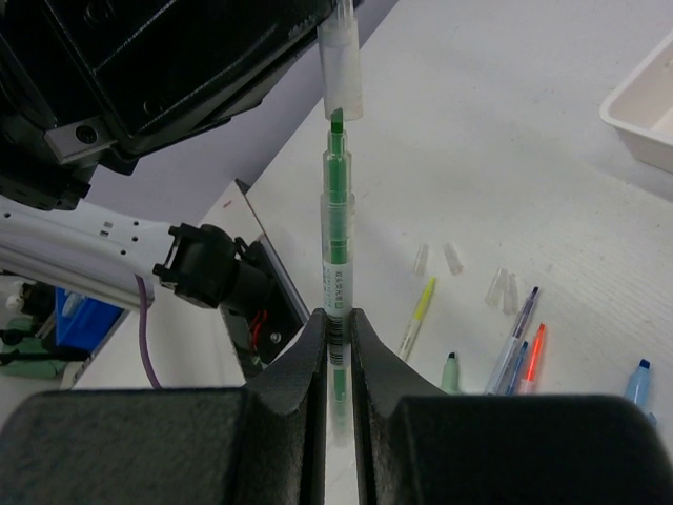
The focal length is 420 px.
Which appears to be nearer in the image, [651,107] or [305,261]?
[651,107]

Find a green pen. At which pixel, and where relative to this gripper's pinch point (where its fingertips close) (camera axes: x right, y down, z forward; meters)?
(337, 227), offset (-0.001, -0.027, -0.024)

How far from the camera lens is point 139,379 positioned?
2.301ft

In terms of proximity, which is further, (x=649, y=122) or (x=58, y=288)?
(x=58, y=288)

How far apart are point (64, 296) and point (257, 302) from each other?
881 millimetres

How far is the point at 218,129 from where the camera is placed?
0.70 metres

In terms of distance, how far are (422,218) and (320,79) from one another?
40.8 centimetres

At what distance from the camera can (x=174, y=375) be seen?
639 millimetres

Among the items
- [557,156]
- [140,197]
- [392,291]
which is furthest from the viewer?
[140,197]

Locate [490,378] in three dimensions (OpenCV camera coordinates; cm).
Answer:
(11.5, 9.4, 32.5)

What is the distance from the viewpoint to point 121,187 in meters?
0.69

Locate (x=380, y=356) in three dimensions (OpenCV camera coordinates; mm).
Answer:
(9, 24, 103)

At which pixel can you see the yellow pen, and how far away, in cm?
(419, 312), 39.3 cm

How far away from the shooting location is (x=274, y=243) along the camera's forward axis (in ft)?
2.00

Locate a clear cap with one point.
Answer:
(343, 63)

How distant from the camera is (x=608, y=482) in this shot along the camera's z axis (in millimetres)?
30

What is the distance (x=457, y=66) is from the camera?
1.660 ft

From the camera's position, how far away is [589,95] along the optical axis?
374 millimetres

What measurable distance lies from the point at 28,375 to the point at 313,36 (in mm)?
3034

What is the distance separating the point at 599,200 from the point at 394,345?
8.53 inches
